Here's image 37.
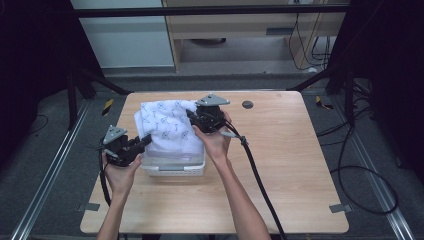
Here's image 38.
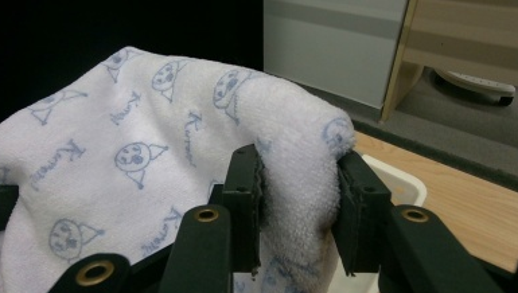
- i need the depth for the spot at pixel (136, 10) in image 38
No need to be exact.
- approximately 90 cm
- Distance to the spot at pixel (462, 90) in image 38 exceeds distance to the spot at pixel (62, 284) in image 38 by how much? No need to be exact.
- approximately 153 cm
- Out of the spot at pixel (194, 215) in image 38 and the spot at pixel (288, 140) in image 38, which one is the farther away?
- the spot at pixel (288, 140) in image 38
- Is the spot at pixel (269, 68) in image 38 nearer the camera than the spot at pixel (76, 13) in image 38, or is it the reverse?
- the spot at pixel (76, 13) in image 38
